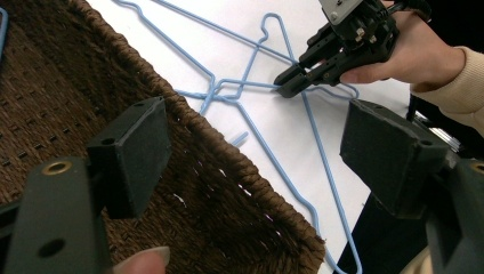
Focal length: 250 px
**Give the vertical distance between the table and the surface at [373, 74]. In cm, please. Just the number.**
9.2

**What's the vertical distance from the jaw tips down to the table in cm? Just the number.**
13.7

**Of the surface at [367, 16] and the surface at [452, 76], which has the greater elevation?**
surface at [367, 16]

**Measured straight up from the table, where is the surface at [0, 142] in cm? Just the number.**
0.0

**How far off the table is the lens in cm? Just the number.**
22.0

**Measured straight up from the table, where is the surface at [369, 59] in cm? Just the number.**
10.0

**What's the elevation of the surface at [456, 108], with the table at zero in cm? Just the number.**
8.4

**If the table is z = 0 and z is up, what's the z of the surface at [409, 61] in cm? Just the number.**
11.2

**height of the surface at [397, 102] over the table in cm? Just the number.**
0.0

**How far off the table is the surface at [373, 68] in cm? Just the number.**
9.5

